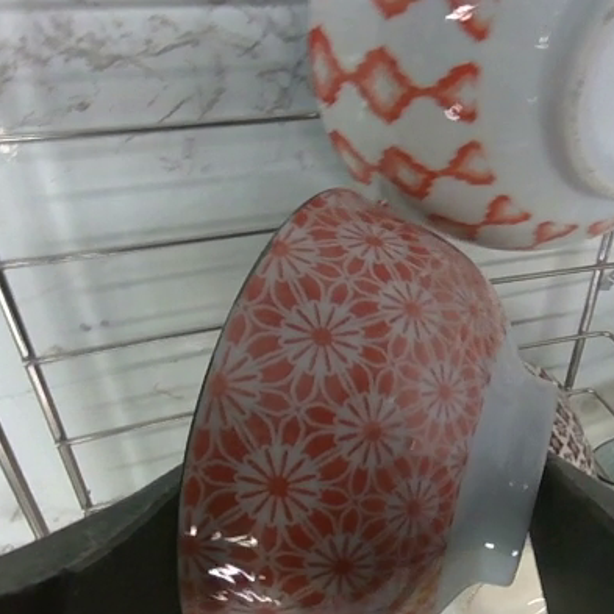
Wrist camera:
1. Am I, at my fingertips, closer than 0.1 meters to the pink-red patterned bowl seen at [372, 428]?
Yep.
